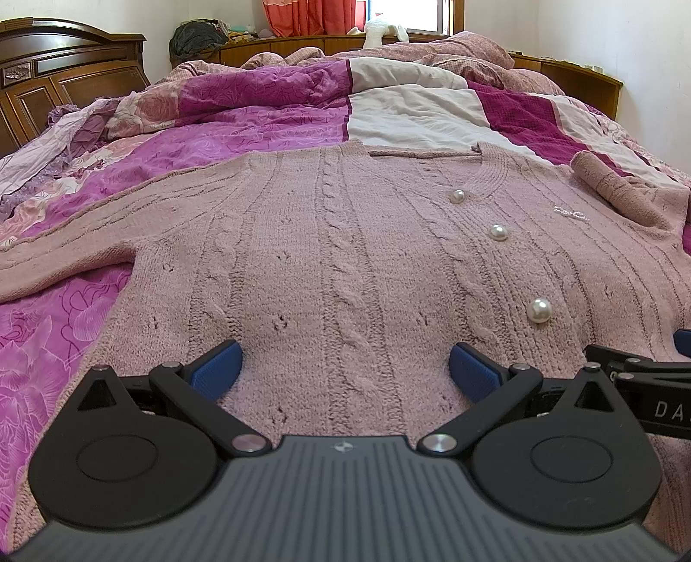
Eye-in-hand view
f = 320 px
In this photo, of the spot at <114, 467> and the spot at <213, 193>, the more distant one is the spot at <213, 193>.
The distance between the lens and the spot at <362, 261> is 18.5 cm.
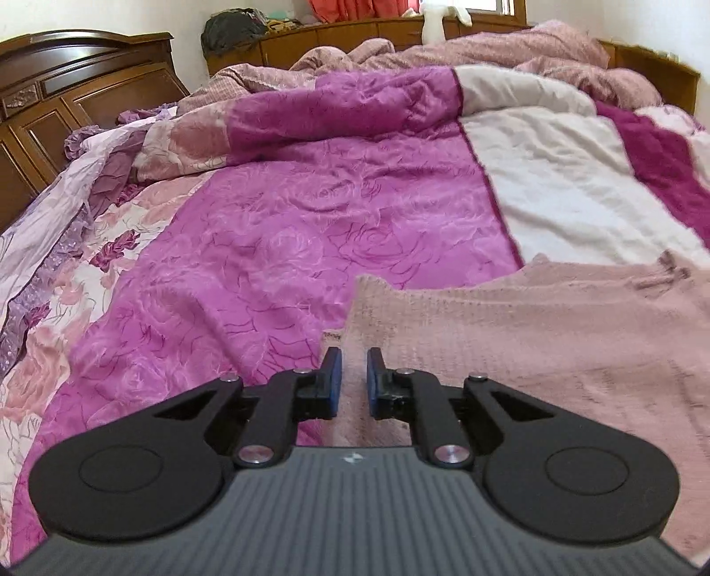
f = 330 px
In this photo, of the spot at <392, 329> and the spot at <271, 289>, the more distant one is the spot at <271, 289>.
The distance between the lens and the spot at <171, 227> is 40.0 cm.
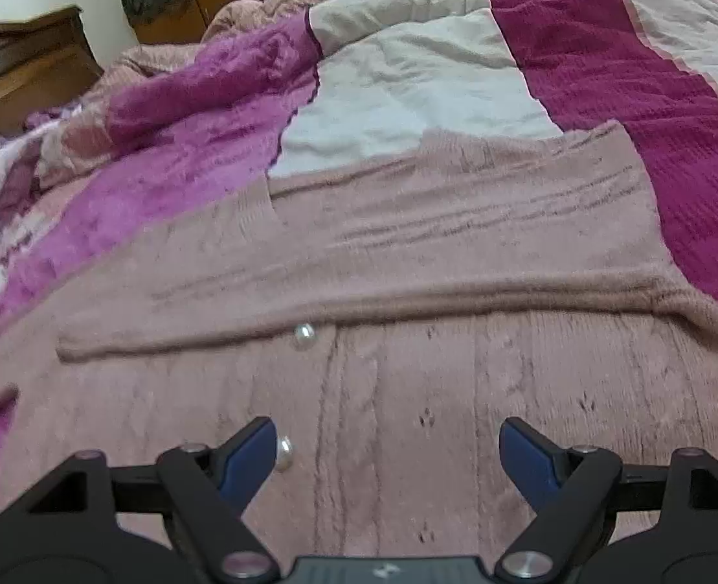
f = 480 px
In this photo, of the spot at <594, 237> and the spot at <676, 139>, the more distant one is the spot at <676, 139>.
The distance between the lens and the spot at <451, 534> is 16.5 cm.
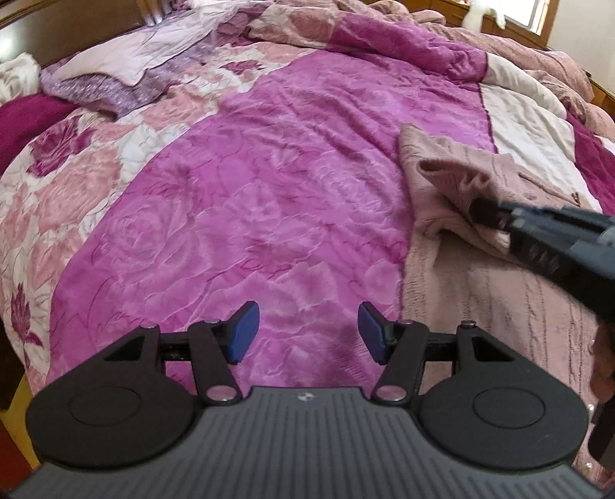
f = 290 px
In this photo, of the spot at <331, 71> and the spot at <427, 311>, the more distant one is the spot at <331, 71>.
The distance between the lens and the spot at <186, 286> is 18.7 cm.
